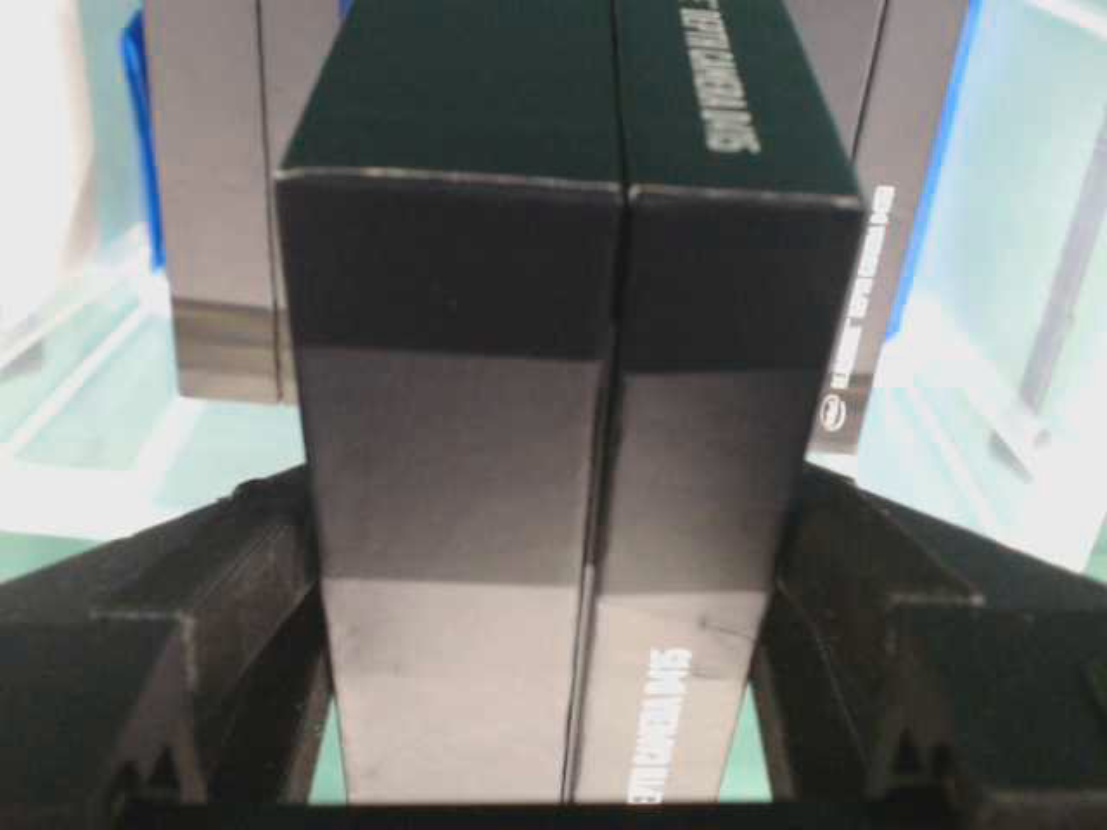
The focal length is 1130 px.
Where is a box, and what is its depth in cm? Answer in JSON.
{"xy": [452, 189], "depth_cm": 9.7}
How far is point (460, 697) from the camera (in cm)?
14.1
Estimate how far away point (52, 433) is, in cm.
34.0
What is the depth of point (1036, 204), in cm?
33.6
